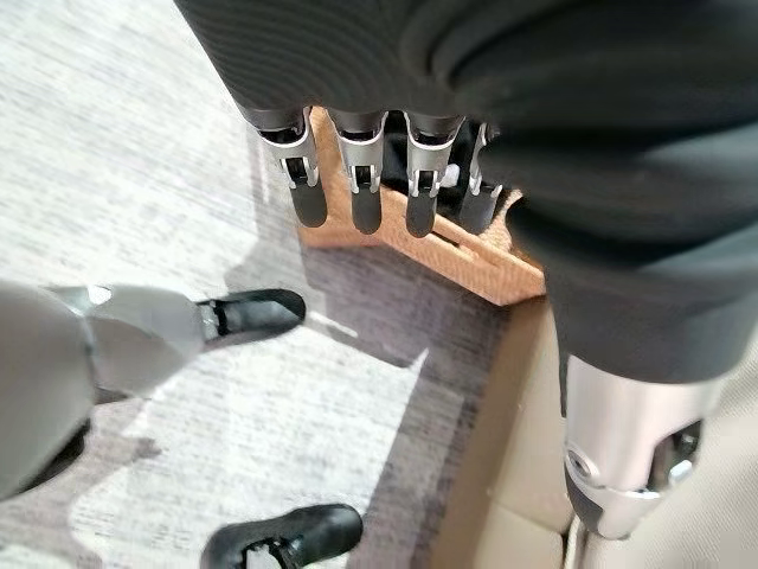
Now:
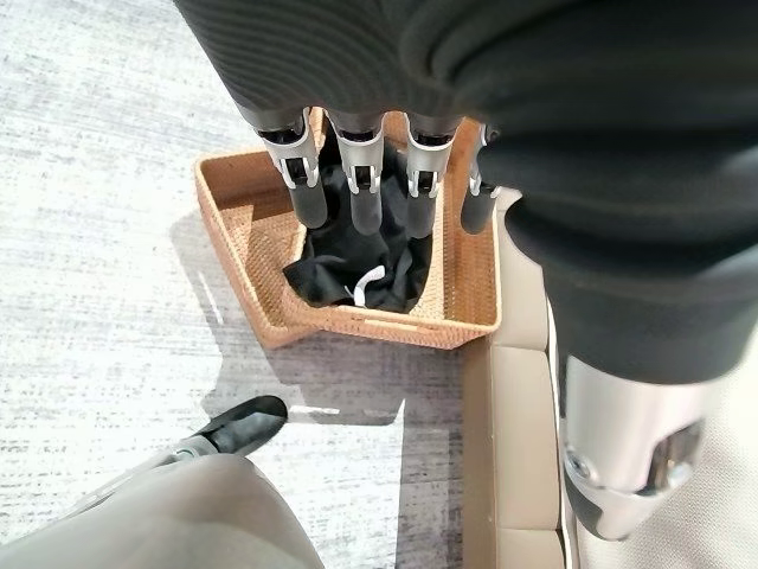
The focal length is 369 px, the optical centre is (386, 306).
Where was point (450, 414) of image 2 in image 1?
[471, 382]
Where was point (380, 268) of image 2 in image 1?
[455, 169]
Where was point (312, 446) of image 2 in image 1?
[319, 358]
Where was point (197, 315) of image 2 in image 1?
[244, 185]
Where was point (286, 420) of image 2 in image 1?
[301, 322]
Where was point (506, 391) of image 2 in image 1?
[552, 363]
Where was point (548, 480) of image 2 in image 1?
hidden
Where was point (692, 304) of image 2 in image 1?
on the gripper
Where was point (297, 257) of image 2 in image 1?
hidden
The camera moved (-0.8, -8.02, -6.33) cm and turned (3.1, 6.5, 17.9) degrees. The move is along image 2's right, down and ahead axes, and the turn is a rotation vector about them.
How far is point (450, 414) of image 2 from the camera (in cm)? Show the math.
Same point in image 1: (471, 382)
Lens distortion: small
Corrected for the turn = (471, 382) rotated by (-3.1, -6.5, -17.9) degrees = (451, 378)
Parallax in y = 378 - 414 = -36 px
Pixels from centre = 378 - 306 = 72 px
Depth = (focal length * move down - pixels from centre * move ahead) / parallax = (369 * (-8.02) - 72 * (-6.33)) / (-36) = (-2959.38 - (-455.76)) / (-36) = -2503.62 / (-36) = 69.5 cm
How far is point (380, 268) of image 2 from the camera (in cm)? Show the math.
Same point in image 1: (455, 169)
Lens distortion: small
Corrected for the turn = (455, 169) rotated by (-3.1, -6.5, -17.9) degrees = (371, 184)
Parallax in y = 184 - 268 = -84 px
Pixels from centre = 184 - 306 = -122 px
Depth = (focal length * move down - pixels from centre * move ahead) / parallax = (369 * (-8.02) - (-122) * (-6.33)) / (-84) = (-2959.38 - 772.26) / (-84) = -3731.64 / (-84) = 44.4 cm
